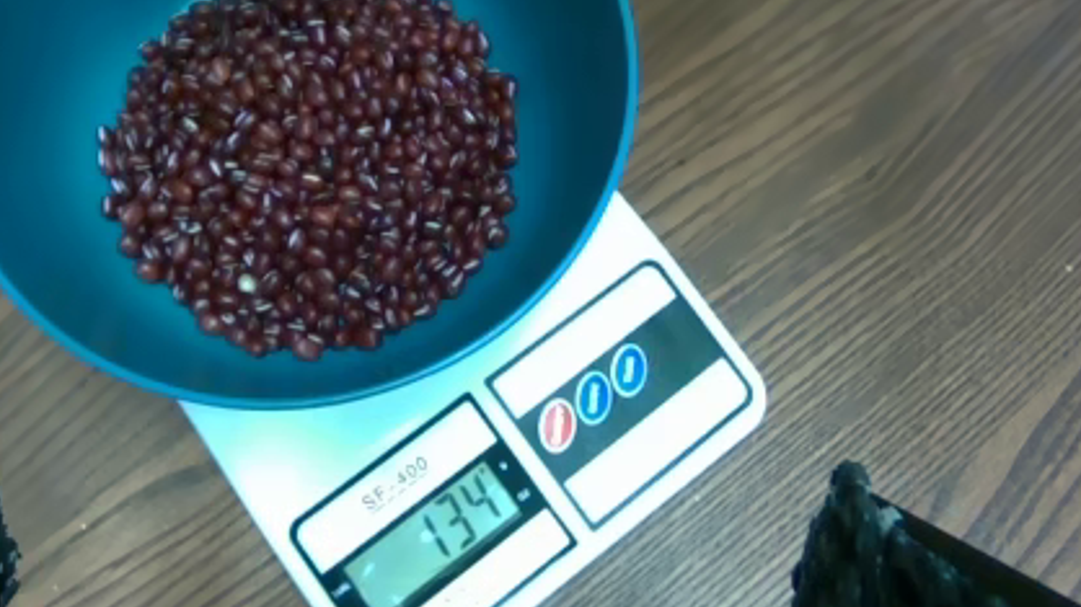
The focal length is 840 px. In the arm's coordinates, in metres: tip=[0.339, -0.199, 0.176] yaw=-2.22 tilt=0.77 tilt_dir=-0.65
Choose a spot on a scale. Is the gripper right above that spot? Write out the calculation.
Scale: pixel (435, 494)
Spot straight below the gripper: (412, 512)
Gap right in the picture ≈ 0.007 m
Gap up in the picture ≈ 0.005 m
Picture right, in the arm's axes = (cos(yaw), sin(yaw)) = (cos(-2.22), sin(-2.22)) = (-0.605, -0.797)
Picture up, in the arm's axes = (-sin(yaw), cos(yaw)) = (0.797, -0.605)
Move = gap right × picture right + gap up × picture up = 0.007 × (-0.605, -0.797) + 0.005 × (0.797, -0.605) = (0.000, -0.009) m
Target = tip + move = (0.339, -0.199) + (0.000, -0.009) = (0.339, -0.208) m
Distance to move = √(0.000² + (-0.009)²) = 0.009 m
Lined up (within 0.02 m)? 0.009 < 0.02, so yes
